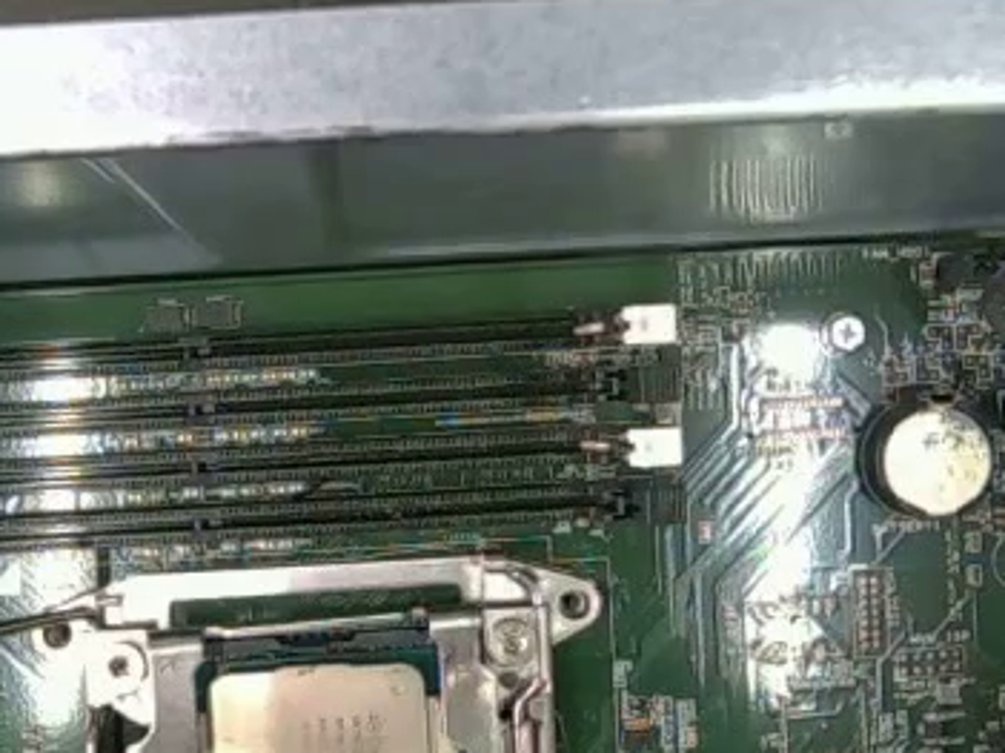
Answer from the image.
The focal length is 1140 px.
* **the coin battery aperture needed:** 24 mm
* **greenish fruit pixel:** greenish fruit not visible
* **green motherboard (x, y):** <794, 645>
